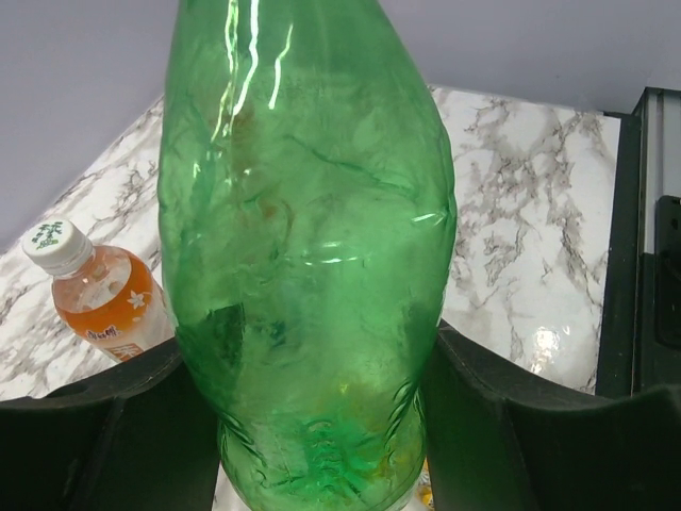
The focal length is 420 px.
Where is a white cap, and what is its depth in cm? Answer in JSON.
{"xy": [55, 245], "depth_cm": 23.9}
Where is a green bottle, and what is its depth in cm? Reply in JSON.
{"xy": [305, 181], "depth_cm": 7.4}
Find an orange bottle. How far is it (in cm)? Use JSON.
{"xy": [108, 295], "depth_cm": 27.1}
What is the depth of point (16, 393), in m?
0.428
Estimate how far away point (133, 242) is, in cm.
53.0
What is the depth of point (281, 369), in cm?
8.2
